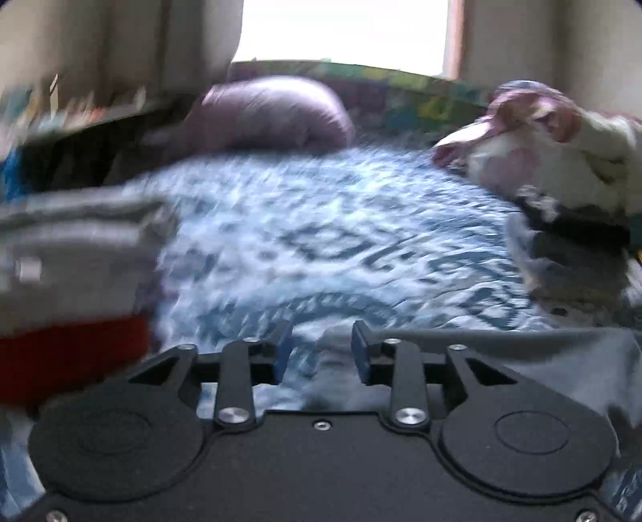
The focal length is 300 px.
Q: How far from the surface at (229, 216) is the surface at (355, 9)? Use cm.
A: The surface at (355, 9) and the surface at (229, 216) are 146.0cm apart.
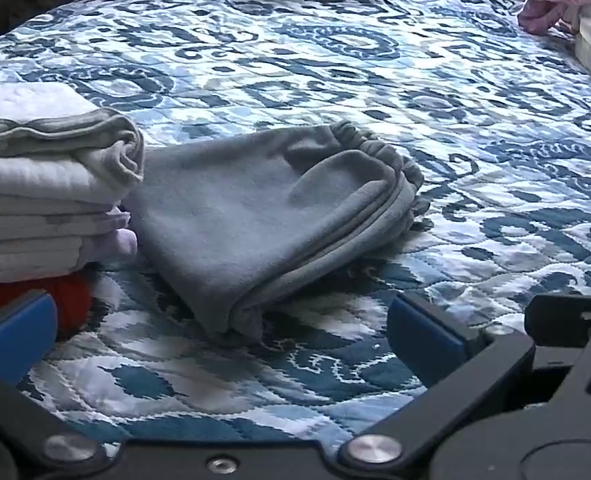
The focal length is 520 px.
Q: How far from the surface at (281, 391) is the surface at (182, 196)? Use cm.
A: The surface at (182, 196) and the surface at (281, 391) are 17.3cm apart.
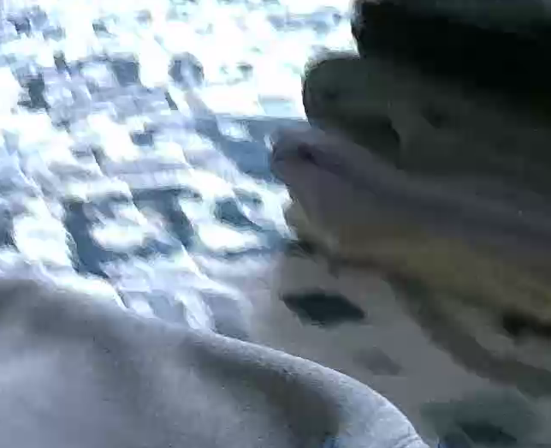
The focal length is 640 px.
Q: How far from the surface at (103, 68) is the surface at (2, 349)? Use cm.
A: The surface at (2, 349) and the surface at (103, 68) are 39.0cm apart.
